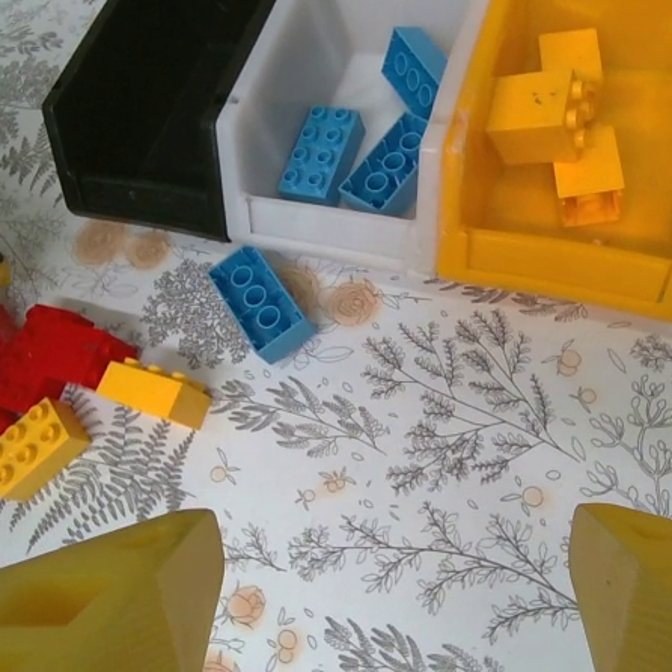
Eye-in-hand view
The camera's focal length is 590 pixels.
Prompt: Judged from the camera's view, is the sentence 'the long blue plastic brick located at (271, 321) is not on the gripper's left' true or false?
[1] true [2] false
Response: 2

Prompt: Making a two-panel strip of the blue lego located at (381, 183) and the long blue plastic brick located at (271, 321) arranged as they are in the photo, which panel goes on the right, the blue lego located at (381, 183) or the long blue plastic brick located at (271, 321)?
[1] the blue lego [2] the long blue plastic brick
Response: 1

